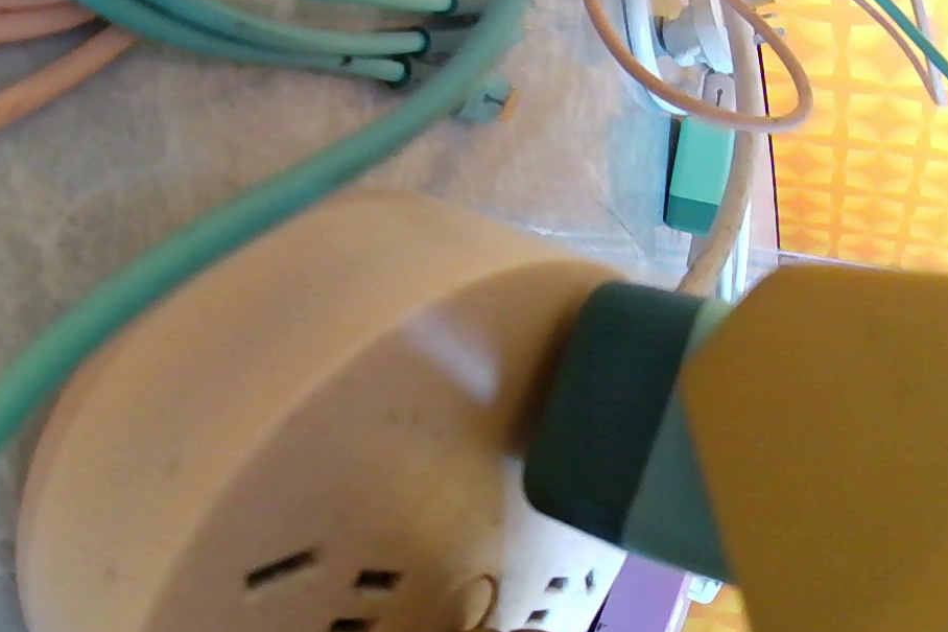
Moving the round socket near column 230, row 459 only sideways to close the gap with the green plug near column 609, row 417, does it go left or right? right
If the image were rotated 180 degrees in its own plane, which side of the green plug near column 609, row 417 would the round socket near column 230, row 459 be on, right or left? right
